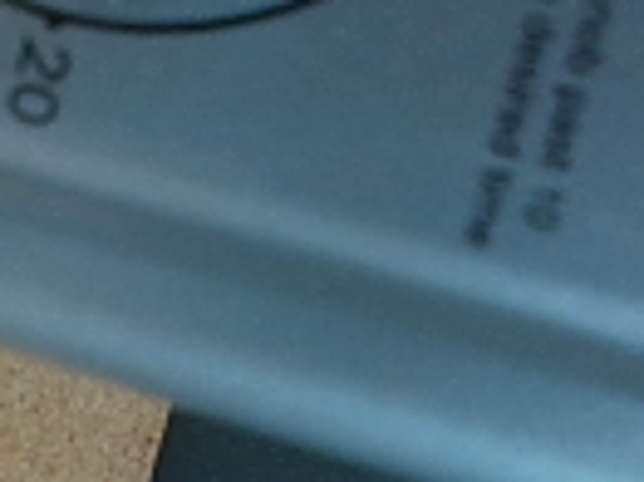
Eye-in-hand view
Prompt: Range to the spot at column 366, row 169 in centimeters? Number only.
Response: 7.3

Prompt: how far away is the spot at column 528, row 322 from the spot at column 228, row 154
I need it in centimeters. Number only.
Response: 1.7

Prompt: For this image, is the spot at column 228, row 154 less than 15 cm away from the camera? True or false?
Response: True.

